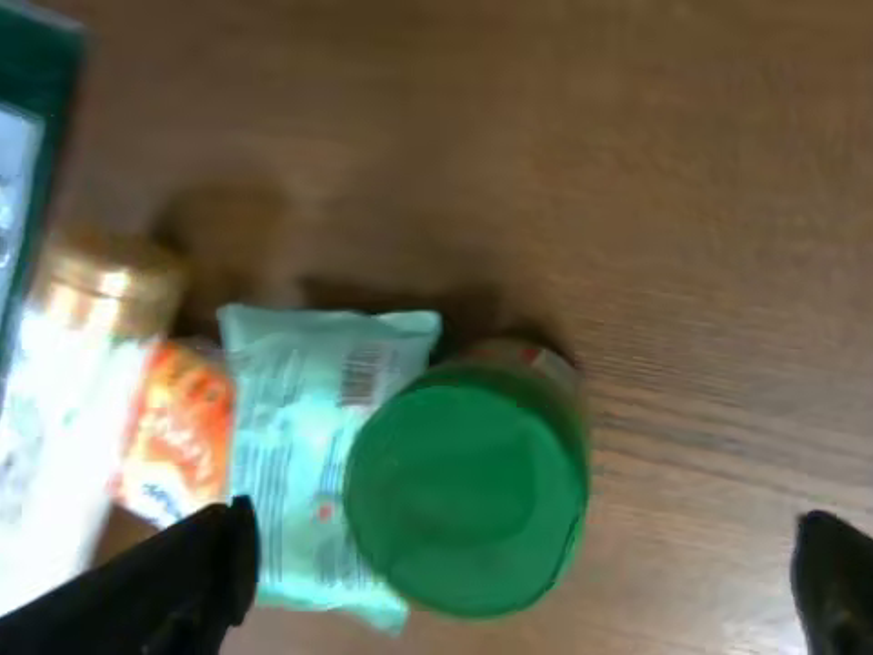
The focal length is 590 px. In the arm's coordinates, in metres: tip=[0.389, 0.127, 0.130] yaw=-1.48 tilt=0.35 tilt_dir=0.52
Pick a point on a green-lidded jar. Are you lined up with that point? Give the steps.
Green-lidded jar: at (466, 499)
Spot straight below the gripper: (544, 438)
Gap right in the image ≈ -0.021 m
Gap up in the image ≈ -0.017 m
Image right, in the arm's axes = (cos(yaw), sin(yaw)) = (cos(-1.48), sin(-1.48)) = (0.091, -0.996)
Image up, in the arm's axes = (-sin(yaw), cos(yaw)) = (0.996, 0.091)
Move = gap right * image right + gap up * image up = -0.021 * (0.091, -0.996) + (-0.017) * (0.996, 0.091) = (-0.019, 0.019) m
Goal = tip + move = (0.389, 0.127) + (-0.019, 0.019) = (0.370, 0.146) m
Length of the move = sqrt((-0.019)^2 + 0.019^2) = 0.027 m
Lined up (within 0.02 m)? 0.027 >= 0.02, so no
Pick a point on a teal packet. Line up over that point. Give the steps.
Teal packet: at (321, 362)
Spot straight below the gripper: (544, 438)
Gap right in the image ≈ -0.086 m
Gap up in the image ≈ 0.009 m
Image right, in the arm's axes = (cos(yaw), sin(yaw)) = (cos(-1.48), sin(-1.48)) = (0.091, -0.996)
Image up, in the arm's axes = (-sin(yaw), cos(yaw)) = (0.996, 0.091)
Move = gap right * image right + gap up * image up = -0.086 * (0.091, -0.996) + 0.009 * (0.996, 0.091) = (0.001, 0.086) m
Goal = tip + move = (0.389, 0.127) + (0.001, 0.086) = (0.390, 0.213) m
Length of the move = sqrt(0.001^2 + 0.086^2) = 0.086 m
Lined up before moving (within 0.02 m)? 0.086 >= 0.02, so no
